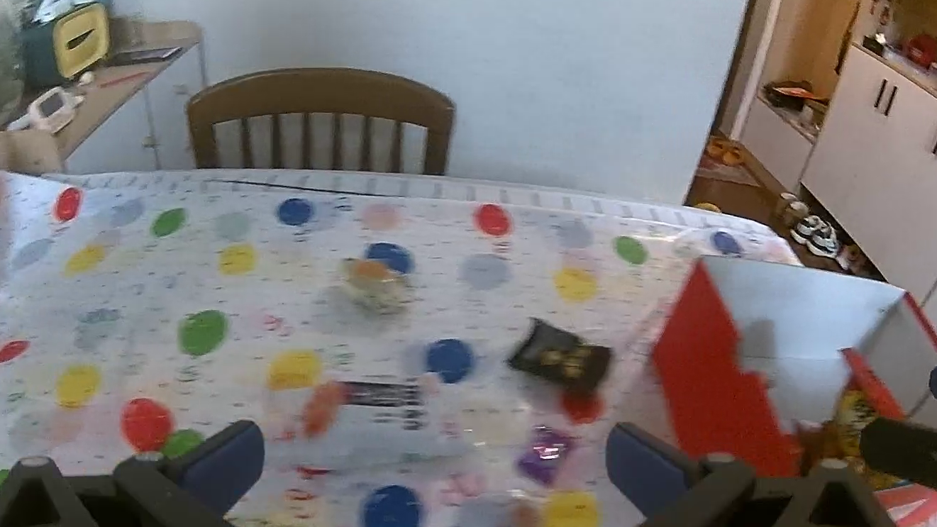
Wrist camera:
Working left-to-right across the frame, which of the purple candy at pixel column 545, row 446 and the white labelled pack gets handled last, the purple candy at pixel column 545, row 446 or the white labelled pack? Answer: The purple candy.
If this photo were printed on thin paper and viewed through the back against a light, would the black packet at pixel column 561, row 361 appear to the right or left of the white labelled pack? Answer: Left.
